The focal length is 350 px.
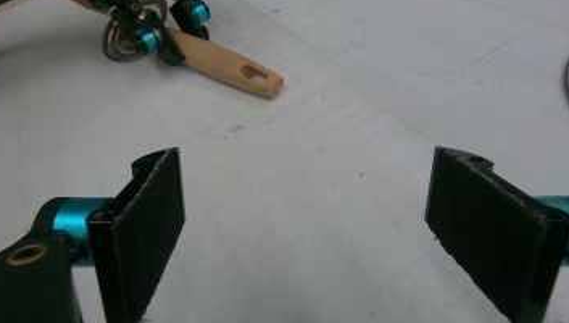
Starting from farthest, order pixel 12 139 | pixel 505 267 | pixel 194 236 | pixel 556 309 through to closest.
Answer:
pixel 12 139 → pixel 194 236 → pixel 556 309 → pixel 505 267

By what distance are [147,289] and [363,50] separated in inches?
8.77

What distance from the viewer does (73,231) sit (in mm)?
70

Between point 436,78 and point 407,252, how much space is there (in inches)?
4.75

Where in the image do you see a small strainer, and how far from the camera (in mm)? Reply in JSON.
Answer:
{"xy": [194, 52], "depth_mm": 256}

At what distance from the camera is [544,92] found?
199mm

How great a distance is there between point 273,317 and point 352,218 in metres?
0.06

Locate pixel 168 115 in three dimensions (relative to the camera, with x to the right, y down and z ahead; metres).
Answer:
(-0.081, -0.032, 0.241)

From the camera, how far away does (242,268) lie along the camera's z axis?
0.526 ft

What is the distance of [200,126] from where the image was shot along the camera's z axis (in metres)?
0.23

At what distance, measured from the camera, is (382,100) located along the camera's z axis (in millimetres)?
216

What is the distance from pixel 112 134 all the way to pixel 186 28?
4.08 inches

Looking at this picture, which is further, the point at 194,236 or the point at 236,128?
the point at 236,128

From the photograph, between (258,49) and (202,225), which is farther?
(258,49)

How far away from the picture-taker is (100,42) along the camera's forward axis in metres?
0.33

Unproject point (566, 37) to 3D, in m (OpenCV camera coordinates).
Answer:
(0.177, -0.078, 0.225)

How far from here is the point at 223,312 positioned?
0.15m

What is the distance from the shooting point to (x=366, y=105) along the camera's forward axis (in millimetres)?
215
